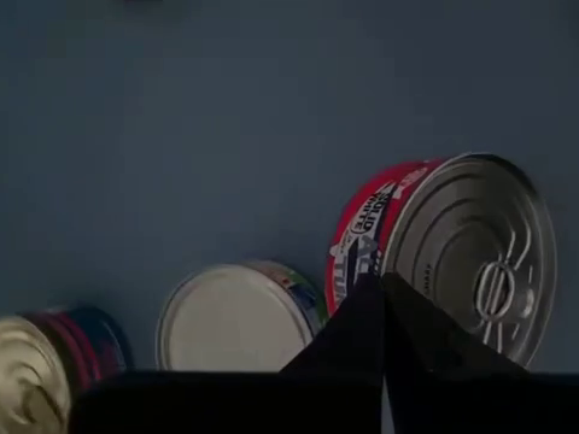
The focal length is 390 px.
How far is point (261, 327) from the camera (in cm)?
17.9
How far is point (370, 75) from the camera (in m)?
0.192
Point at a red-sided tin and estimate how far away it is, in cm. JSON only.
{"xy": [445, 222], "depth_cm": 12.0}
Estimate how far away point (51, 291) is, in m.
0.263
